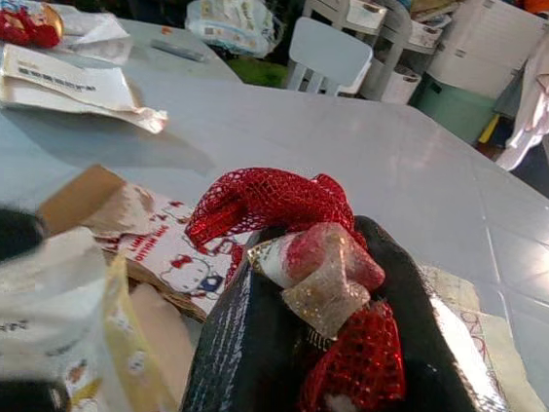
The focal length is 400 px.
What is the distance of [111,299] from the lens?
0.554ft

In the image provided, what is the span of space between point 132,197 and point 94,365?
0.396 ft

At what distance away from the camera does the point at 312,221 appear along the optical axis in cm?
7.4

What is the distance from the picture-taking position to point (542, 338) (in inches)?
11.64

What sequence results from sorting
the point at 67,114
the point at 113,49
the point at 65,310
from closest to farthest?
the point at 65,310
the point at 67,114
the point at 113,49

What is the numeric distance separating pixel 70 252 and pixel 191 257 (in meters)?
0.07

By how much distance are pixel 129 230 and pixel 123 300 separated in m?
0.06

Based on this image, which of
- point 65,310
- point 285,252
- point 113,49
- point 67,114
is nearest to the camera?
point 285,252

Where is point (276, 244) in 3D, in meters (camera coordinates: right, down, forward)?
(0.000, 0.007, 0.067)

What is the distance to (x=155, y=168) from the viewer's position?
305 mm

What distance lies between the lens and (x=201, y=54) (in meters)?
1.33

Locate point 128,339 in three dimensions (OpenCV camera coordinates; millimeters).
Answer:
(-59, 54, 161)

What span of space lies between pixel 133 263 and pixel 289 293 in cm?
16.0

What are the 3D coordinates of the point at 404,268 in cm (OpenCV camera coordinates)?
(2.3, 1.1, 7.0)

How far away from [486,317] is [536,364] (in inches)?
1.66

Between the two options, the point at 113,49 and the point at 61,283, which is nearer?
the point at 61,283

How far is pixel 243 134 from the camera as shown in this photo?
40.2 centimetres

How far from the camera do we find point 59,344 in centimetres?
15.6

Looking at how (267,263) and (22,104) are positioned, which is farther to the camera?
(22,104)

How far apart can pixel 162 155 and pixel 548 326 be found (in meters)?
0.34

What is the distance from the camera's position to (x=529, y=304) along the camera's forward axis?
12.94 inches

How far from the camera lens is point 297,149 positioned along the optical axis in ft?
1.37

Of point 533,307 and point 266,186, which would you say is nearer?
point 266,186
